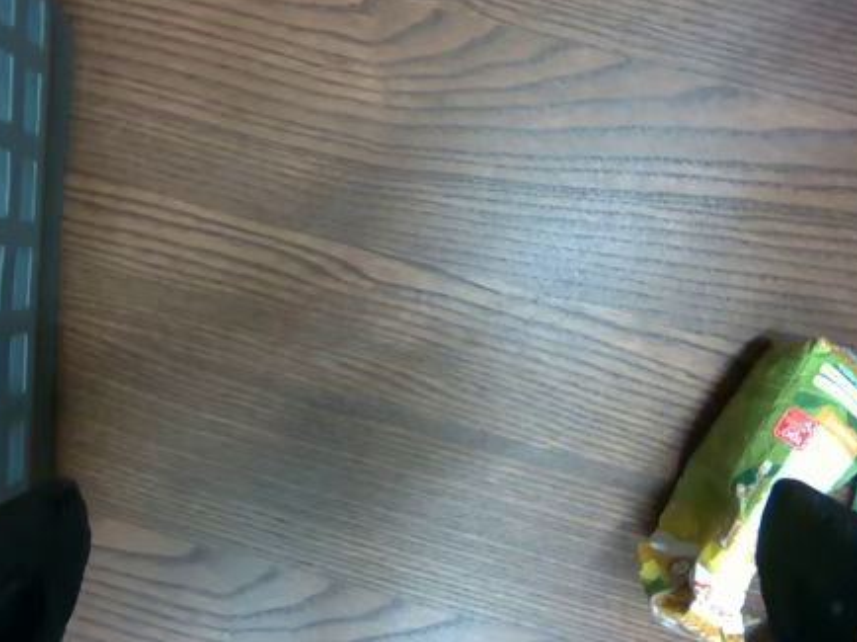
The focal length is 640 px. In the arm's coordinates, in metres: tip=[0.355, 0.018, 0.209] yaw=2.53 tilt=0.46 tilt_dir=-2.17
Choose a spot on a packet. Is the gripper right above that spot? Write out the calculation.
Packet: pixel (812, 417)
Where the gripper would land: (413, 359)
Gap right in the image ≈ 0.166 m
Gap up in the image ≈ -0.018 m
Image right, in the arm's axes = (cos(yaw), sin(yaw)) = (cos(2.53), sin(2.53)) = (-0.819, 0.574)
Image up, in the arm's axes = (-sin(yaw), cos(yaw)) = (-0.574, -0.819)
Move = gap right × image right + gap up × image up = 0.166 × (-0.819, 0.574) + (-0.018) × (-0.574, -0.819) = (-0.126, 0.110) m
Target = tip + move = (0.355, 0.018) + (-0.126, 0.110) = (0.229, 0.128) m
Length of the move = √((-0.126)² + 0.110²) = 0.167 m
Lined up (within 0.02 m)? 0.167 ≥ 0.02, so no
